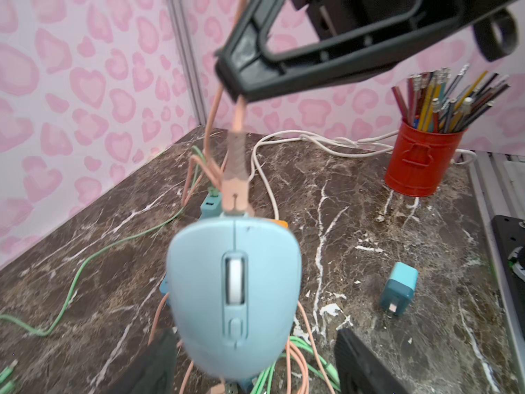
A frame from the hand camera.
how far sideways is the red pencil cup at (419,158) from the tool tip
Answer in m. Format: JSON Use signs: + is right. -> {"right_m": 0.277}
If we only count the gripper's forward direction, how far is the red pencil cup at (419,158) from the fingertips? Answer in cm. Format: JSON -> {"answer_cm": 32.1}
